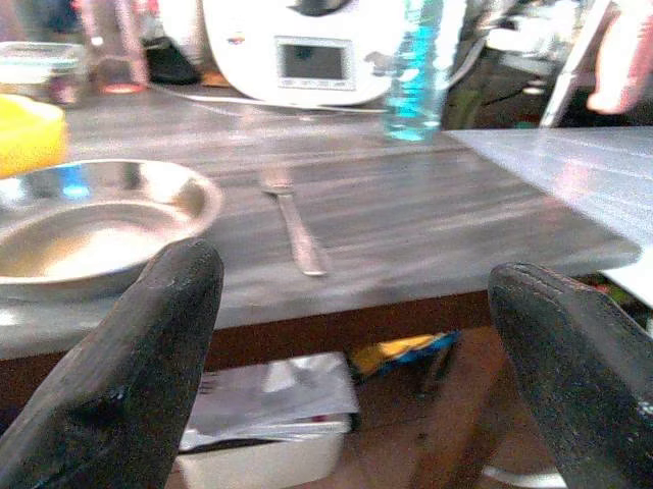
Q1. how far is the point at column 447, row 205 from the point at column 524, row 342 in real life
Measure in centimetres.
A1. The distance of the point at column 524, row 342 from the point at column 447, row 205 is about 30 cm.

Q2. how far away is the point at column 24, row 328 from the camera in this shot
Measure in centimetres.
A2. The camera sees the point at column 24, row 328 at a depth of 21 cm.

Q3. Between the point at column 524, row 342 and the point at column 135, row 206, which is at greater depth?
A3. Out of the point at column 524, row 342 and the point at column 135, row 206, the one further from the camera is the point at column 135, row 206.

